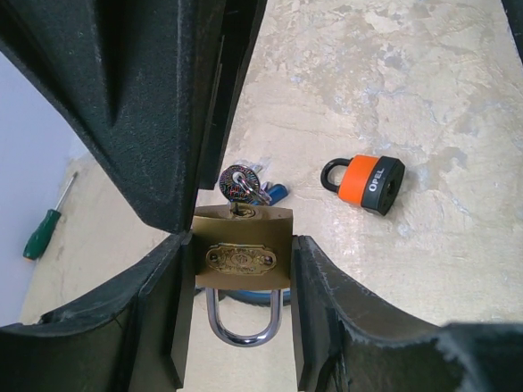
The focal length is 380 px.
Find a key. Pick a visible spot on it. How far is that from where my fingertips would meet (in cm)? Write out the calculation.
Where the fingertips would meet: at (244, 244), depth ≈ 14.8 cm
Key: at (239, 182), depth ≈ 13.5 cm
Ahead = object depth − fingertip depth = 13.5 − 14.8 = -1.3 cm
Right of the fingertips ≈ -0.1 cm
Down from the fingertips ≈ -2.4 cm
Total distance = √(ahead² + right² + down²) = √((-1.3)² + (-0.1)² + (-2.4)²) = 2.7 cm
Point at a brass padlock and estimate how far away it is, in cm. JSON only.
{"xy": [242, 254], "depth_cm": 13.6}
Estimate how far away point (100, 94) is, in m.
0.092
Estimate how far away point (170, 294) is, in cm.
10.8
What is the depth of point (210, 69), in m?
0.091
